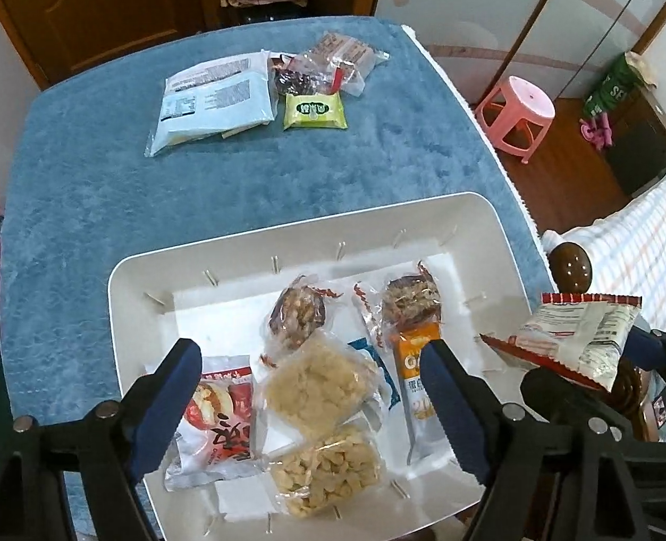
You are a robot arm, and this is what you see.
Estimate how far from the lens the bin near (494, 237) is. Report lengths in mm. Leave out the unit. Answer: 259
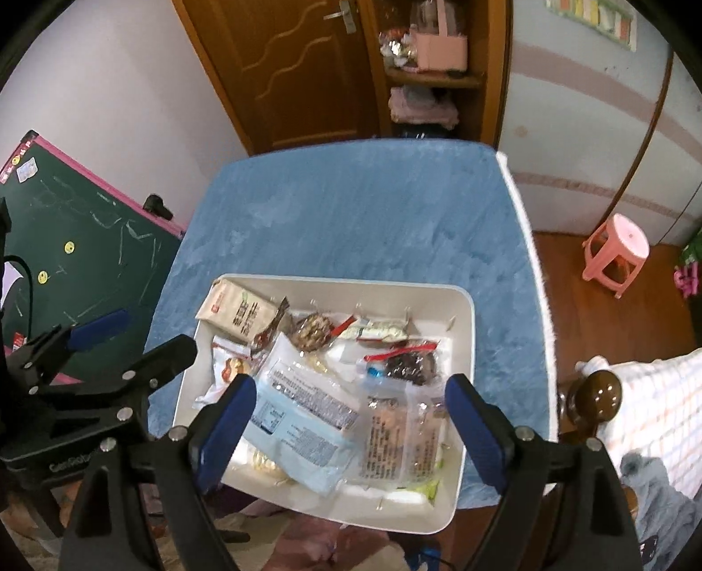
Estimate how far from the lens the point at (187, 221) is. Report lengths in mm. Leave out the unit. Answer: 1082
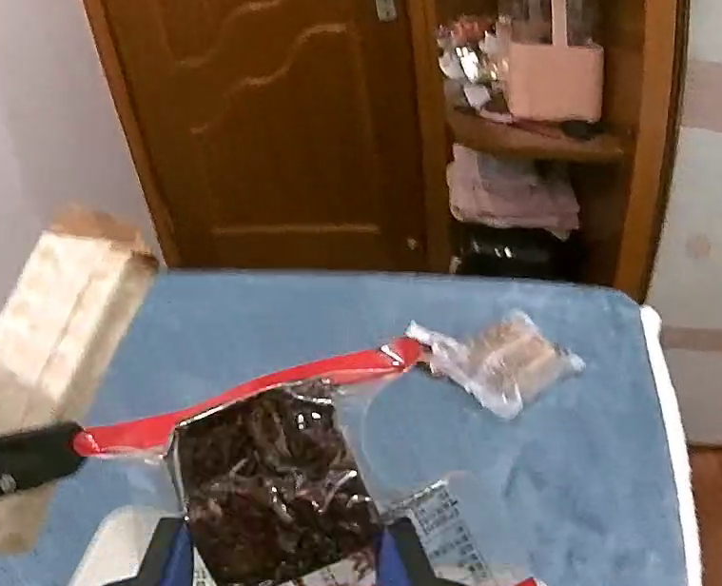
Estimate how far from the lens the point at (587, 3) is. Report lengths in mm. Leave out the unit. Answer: 855
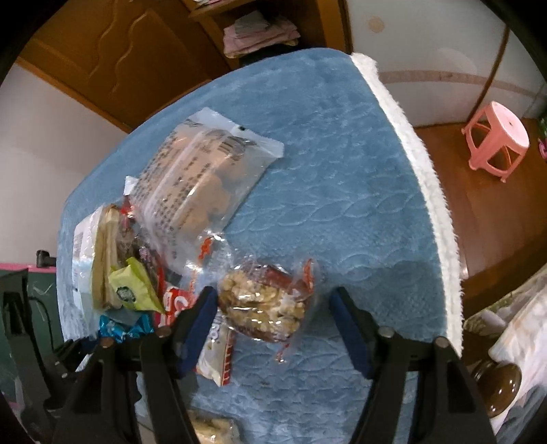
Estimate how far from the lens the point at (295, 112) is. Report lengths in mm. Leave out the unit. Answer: 148
